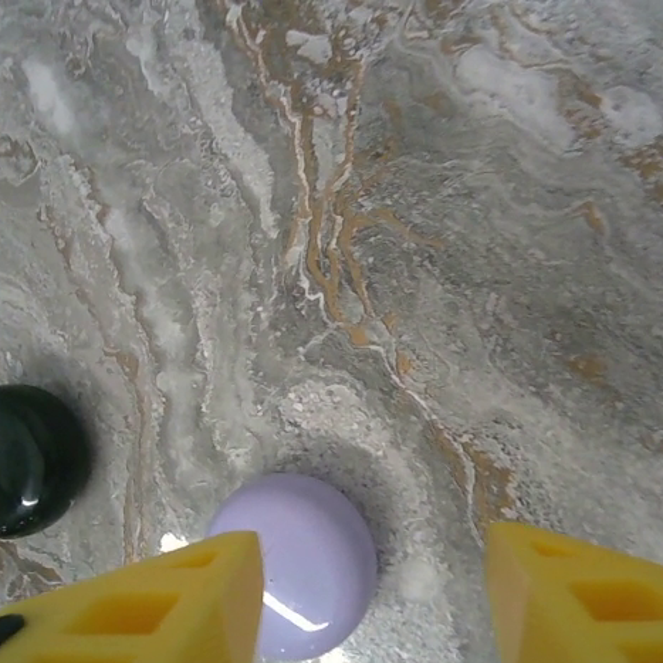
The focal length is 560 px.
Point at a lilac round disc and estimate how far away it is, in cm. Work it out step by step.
Position in the image: (301, 561)
Endpoints: (261, 475), (338, 643)
Size in the image = √((338 − 261)² + (643 − 475)²) = 185 px
True size ≈ 4.9 cm
Distance = focal length × true size / size in the image = 560 × 4.9 / 185 = 14.8 cm
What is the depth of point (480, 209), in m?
0.150
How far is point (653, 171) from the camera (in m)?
0.138
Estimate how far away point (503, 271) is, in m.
0.148
